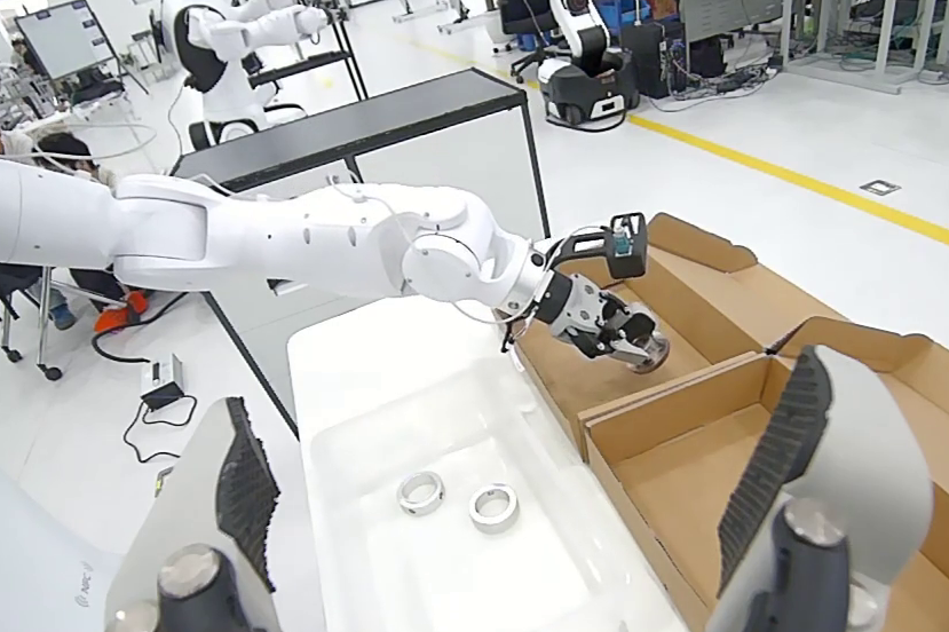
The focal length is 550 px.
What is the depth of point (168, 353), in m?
2.27
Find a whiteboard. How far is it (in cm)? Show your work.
Location: (69, 39)
Edge pixels: (33, 50), (100, 25)
Size in pixels = √((100 - 33)² + (50 - 25)²) = 72 px
True size ≈ 52.4 cm
Depth = focal length · true size / size in pixels = 550 · 52.4 / 72 = 400.3 cm
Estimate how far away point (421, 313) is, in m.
0.88
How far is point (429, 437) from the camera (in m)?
0.66
